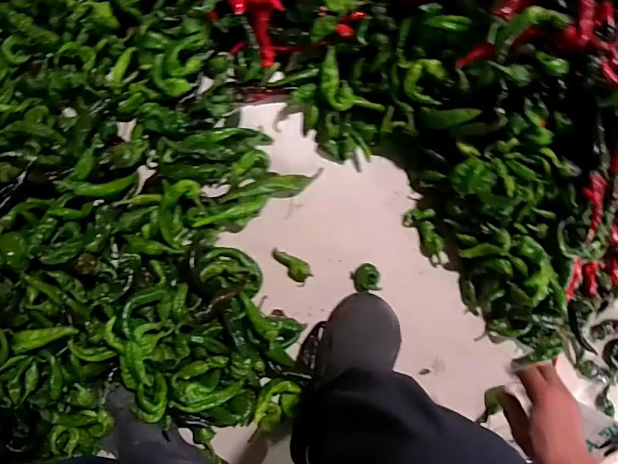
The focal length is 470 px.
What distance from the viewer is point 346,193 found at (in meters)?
0.653

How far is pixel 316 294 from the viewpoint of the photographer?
25.66 inches

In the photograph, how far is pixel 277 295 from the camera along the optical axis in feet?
2.114

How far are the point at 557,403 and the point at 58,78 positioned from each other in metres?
0.715

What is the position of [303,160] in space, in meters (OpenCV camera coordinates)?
(-0.008, -0.099, 0.641)

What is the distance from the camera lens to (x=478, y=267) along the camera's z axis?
641 millimetres

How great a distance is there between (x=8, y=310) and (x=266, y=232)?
1.184 feet

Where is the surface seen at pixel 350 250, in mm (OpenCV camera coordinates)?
(59, 26, 657)

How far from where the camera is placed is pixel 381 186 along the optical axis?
65.8 cm

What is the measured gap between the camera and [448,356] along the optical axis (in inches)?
27.09

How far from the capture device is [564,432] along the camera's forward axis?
1.257 ft

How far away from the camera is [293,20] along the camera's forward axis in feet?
1.952

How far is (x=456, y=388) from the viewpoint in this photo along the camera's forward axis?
69.0cm

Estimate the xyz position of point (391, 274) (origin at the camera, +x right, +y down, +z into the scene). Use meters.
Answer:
(0.120, 0.061, 0.669)

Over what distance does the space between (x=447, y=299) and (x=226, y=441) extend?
39.8cm
